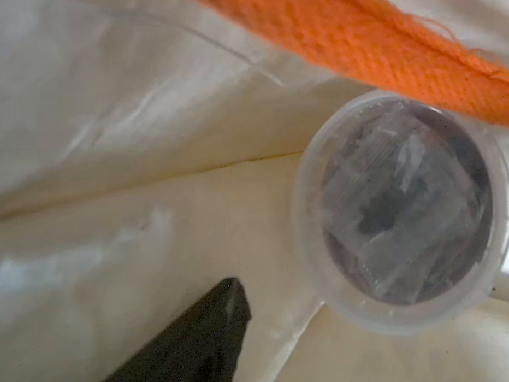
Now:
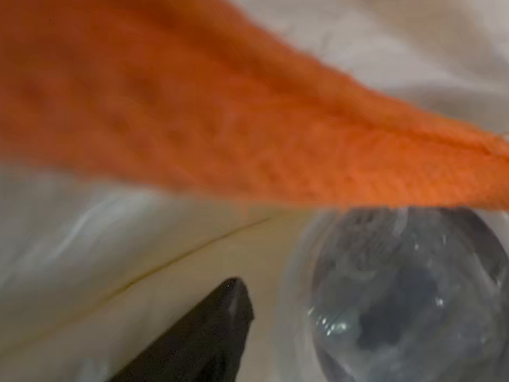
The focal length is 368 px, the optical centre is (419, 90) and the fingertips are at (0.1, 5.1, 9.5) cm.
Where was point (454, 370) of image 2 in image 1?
[435, 248]
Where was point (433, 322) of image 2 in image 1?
[420, 211]
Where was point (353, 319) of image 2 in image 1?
[355, 210]
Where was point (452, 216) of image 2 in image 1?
[437, 128]
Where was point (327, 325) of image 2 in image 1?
[334, 215]
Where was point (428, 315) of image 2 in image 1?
[416, 206]
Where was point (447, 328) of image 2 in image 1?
[431, 215]
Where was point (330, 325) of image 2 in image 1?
[336, 215]
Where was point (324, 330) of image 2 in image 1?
[332, 219]
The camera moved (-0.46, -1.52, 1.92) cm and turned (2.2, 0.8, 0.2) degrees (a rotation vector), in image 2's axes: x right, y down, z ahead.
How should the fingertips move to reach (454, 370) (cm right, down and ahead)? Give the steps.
Same point in image 1: (435, 248)
Lens distortion: small
Without the rotation = (435, 248) rotated by (-2.2, -0.8, -0.2) degrees = (431, 265)
Parallax in y = 265 − 370 = -105 px
Pixels from centre = 265 − 90 = 175 px
Depth = (focal length × move down − pixels from centre × move ahead) / parallax = (368 × (-1.52) − 175 × 1.92) / (-105) = (-559.36 − 336) / (-105) = -895.36 / (-105) = 8.5 cm
Right of the camera ≈ 0.8 cm
Down from the camera ≈ 6.1 cm
Offset = (right, down, depth) − fingertips = (0.8, 6.1, 8.5) − (0.1, 5.1, 9.5) = (0.7, 1.0, -1.0) cm
Would the fingertips close on that exact spot? yes
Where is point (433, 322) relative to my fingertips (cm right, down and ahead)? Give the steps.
Same point in image 1: (420, 211)
Lens distortion: small
Without the rotation = (420, 211) rotated by (-2.2, -0.8, -0.2) degrees = (415, 227)
Parallax in y = 227 − 322 = -95 px
Pixels from centre = 227 − 90 = 137 px
Depth = (focal length × move down − pixels from centre × move ahead) / parallax = (368 × (-1.52) − 137 × 1.92) / (-95) = (-559.36 − 263.04) / (-95) = -822.4 / (-95) = 8.7 cm
Right of the camera ≈ 0.3 cm
Down from the camera ≈ 5.1 cm
Offset = (right, down, depth) − fingertips = (0.3, 5.1, 8.7) − (0.1, 5.1, 9.5) = (0.2, 0.0, -0.8) cm
Would the fingertips close on that exact spot? yes
